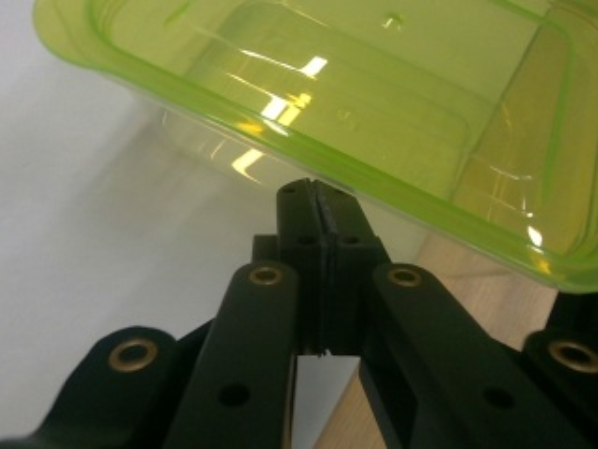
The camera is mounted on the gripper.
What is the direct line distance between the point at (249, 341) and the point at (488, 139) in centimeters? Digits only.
15.2
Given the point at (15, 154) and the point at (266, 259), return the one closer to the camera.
point at (266, 259)
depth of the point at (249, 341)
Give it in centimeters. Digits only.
6.1
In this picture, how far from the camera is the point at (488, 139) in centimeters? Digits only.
17.4
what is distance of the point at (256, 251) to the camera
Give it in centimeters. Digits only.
9.3
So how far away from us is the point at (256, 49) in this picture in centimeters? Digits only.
17.4
